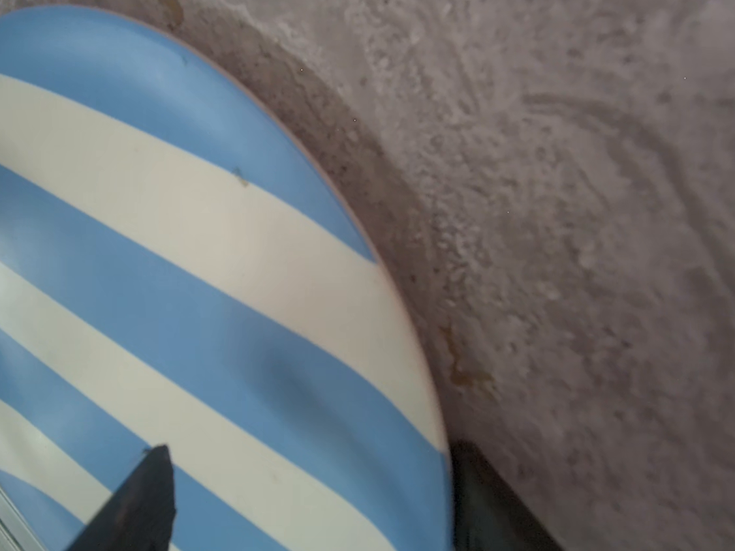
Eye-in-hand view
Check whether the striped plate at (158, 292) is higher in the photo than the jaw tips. yes
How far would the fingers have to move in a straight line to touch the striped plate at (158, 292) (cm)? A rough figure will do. around 6 centimetres
